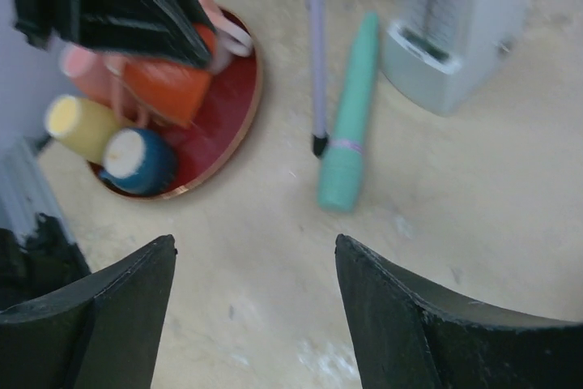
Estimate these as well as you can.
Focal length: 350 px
The left-right offset of the mug seen at column 139, row 161 with respect to the end effector is 13.8 centimetres left.
In the gripper's forward direction, the gap from the tips to the mug seen at column 139, row 161 measures 24.0 centimetres.
